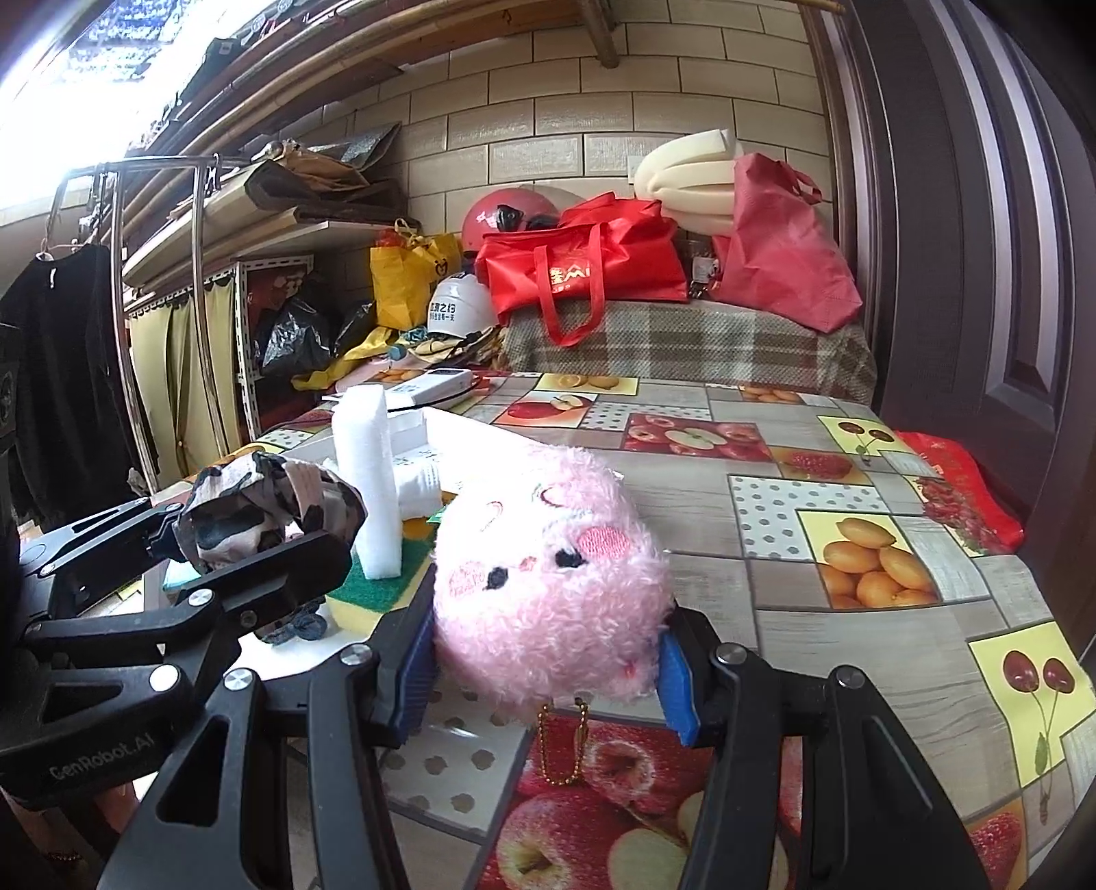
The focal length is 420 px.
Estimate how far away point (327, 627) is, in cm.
19.9
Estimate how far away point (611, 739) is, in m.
0.15
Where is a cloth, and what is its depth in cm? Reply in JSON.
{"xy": [702, 341], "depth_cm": 70.2}
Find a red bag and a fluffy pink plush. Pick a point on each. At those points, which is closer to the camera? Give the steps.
Red bag: pixel (610, 248), depth ≈ 67.9 cm
Fluffy pink plush: pixel (553, 598), depth ≈ 8.2 cm
Comparison: 8.2 < 67.9
Closer to the camera: fluffy pink plush
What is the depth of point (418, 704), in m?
0.08
